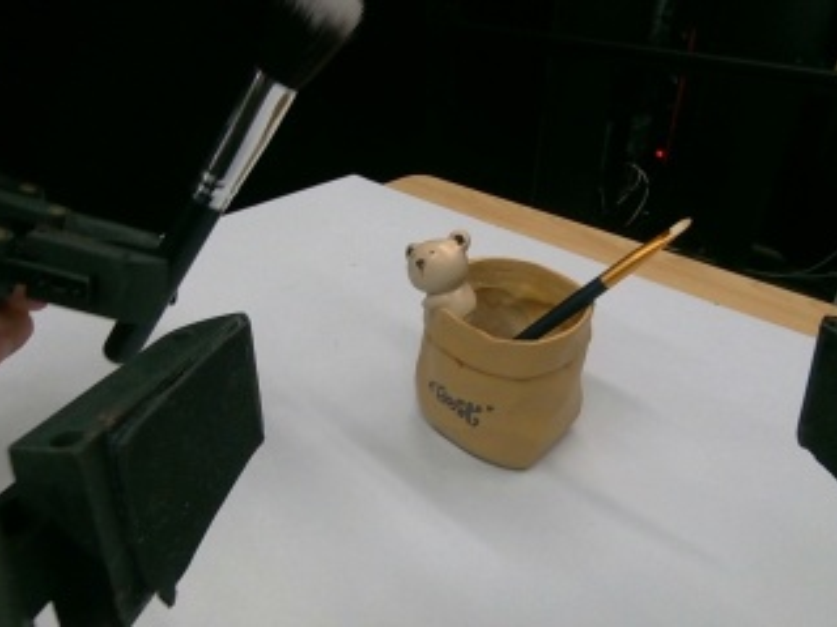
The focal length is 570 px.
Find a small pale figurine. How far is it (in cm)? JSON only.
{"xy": [438, 254], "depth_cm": 24.3}
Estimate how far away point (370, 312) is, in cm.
38.8
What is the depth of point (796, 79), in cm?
92.3
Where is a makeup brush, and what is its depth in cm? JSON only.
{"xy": [618, 270], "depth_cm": 24.4}
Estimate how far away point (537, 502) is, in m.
0.256
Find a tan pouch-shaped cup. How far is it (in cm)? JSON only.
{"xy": [500, 385], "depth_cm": 24.4}
